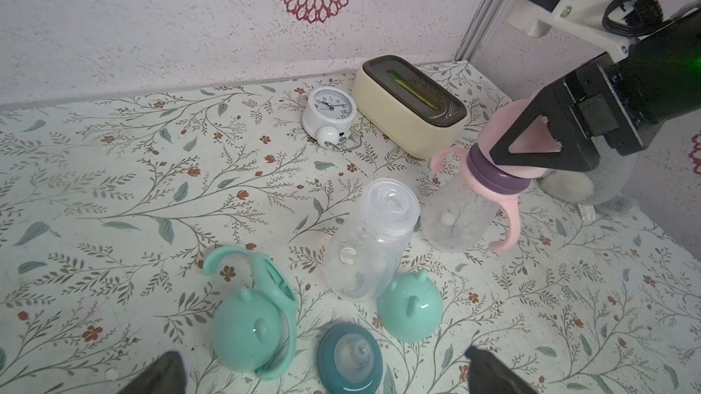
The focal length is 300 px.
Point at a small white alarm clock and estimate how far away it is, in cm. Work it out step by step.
Location: (332, 109)
Endpoints: (318, 144), (337, 89)
Size in pixels = √((337 − 318)² + (144 − 89)²) = 58 px
Real size ≈ 9.4 cm
Depth = focal length × real size / size in pixels = 300 × 9.4 / 58 = 48.6 cm
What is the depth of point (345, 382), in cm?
26.8
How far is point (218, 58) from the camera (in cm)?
51.8
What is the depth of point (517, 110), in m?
0.282
